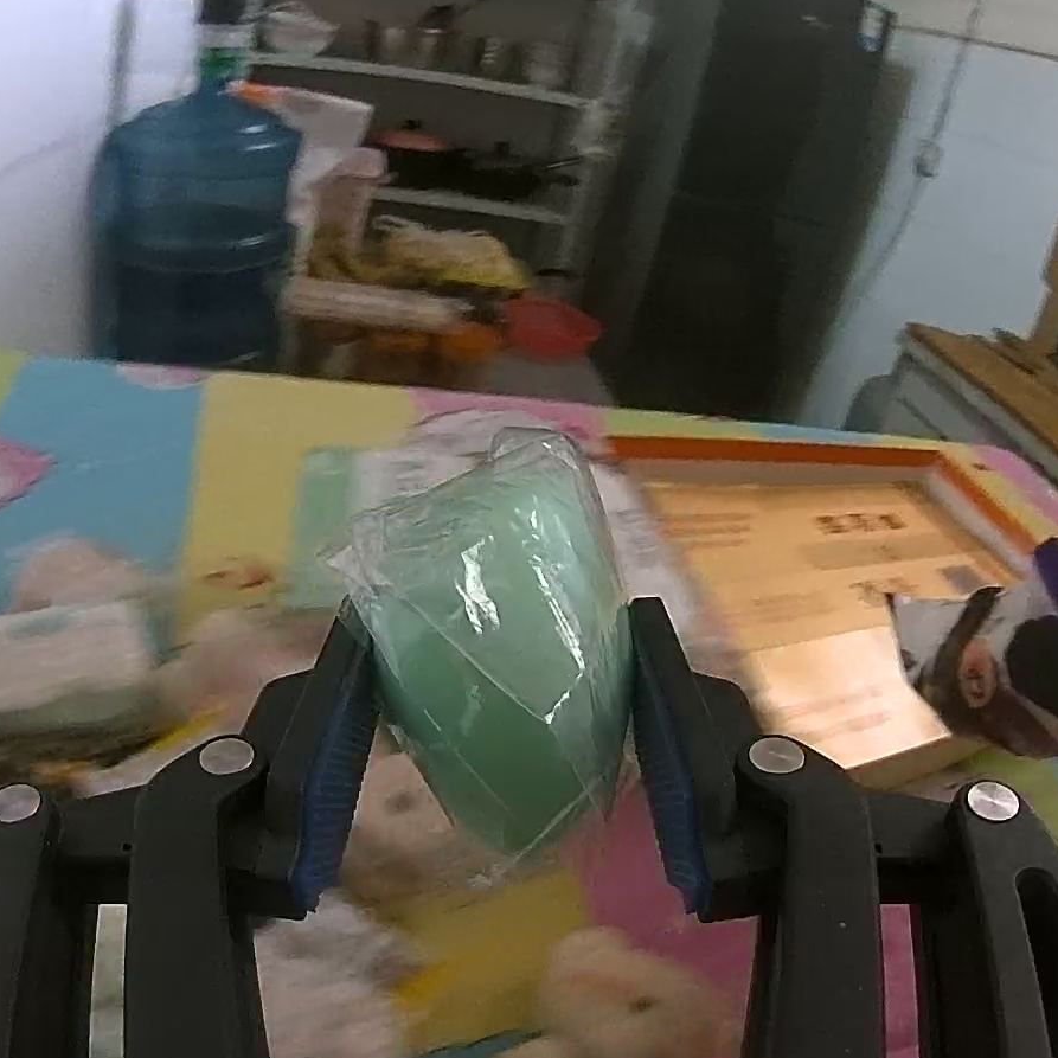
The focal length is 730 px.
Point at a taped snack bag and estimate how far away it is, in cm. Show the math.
Location: (486, 581)
Opposite edges: (381, 694), (623, 604)
Size in the image = √((623 - 381)² + (694 - 604)²) = 258 px
True size ≈ 3.7 cm
Depth = focal length × true size / size in the image = 730 × 3.7 / 258 = 10.5 cm
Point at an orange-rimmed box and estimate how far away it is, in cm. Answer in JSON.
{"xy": [795, 538], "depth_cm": 40.2}
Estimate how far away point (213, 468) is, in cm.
35.6
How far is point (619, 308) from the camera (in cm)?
217.3
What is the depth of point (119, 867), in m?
0.061
